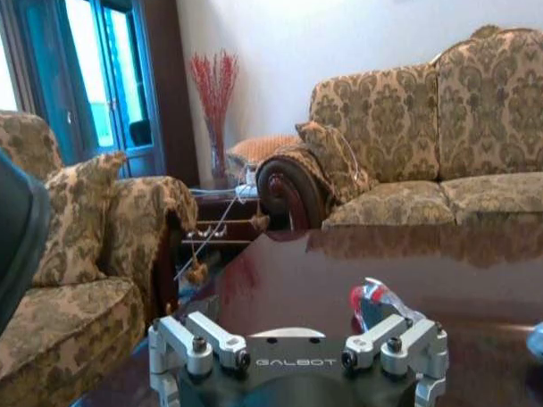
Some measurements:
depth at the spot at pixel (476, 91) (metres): 1.492
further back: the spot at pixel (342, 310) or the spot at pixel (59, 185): spot at pixel (59, 185)
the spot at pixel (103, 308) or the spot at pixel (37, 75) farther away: spot at pixel (37, 75)
